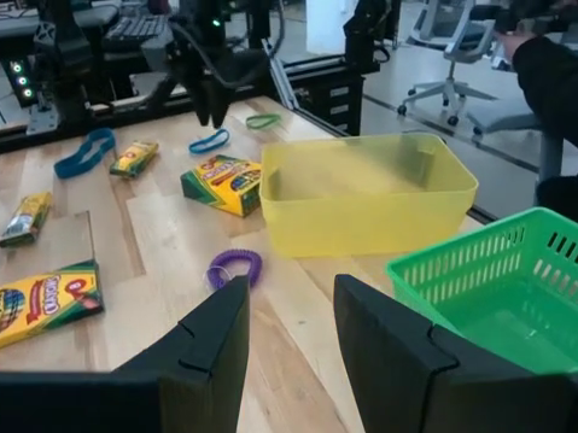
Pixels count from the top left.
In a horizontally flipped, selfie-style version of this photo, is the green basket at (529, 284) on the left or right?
left
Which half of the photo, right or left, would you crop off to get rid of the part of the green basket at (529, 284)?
right
